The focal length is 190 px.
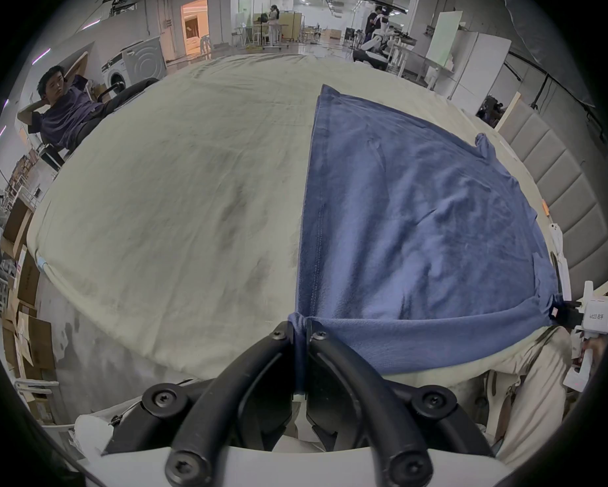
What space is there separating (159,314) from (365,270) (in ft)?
0.576

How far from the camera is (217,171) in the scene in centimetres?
18.4

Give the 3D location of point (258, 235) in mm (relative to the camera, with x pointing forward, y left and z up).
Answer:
(155, 39, 6)

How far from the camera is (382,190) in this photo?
0.192m

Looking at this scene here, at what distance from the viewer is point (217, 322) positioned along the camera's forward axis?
12.2 cm

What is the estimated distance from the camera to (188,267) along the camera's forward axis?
0.137 m

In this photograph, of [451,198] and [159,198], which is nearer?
[159,198]

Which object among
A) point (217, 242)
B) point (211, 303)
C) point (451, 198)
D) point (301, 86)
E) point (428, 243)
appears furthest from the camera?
point (301, 86)

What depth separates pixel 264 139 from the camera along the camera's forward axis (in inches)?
8.48

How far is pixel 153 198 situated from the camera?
0.537 feet

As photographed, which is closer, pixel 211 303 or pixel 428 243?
pixel 211 303

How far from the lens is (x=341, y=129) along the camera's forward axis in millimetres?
243

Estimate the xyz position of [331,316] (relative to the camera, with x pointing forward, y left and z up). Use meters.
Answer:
(0.130, -0.020, -0.054)

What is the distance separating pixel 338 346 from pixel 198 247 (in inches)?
5.28

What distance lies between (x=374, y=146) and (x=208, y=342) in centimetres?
29.6

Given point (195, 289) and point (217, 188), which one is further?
point (217, 188)

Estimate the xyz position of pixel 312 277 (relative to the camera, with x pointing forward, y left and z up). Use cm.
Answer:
(14.4, -0.7, -2.6)

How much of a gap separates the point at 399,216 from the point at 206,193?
20.0 centimetres

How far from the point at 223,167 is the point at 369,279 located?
18.9 cm

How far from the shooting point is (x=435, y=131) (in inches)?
12.12

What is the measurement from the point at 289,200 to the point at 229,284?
0.305 feet

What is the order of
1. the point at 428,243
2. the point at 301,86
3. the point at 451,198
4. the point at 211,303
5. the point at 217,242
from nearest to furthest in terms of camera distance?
the point at 211,303 < the point at 217,242 < the point at 428,243 < the point at 451,198 < the point at 301,86

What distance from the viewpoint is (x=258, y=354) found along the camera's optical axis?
7.0 centimetres
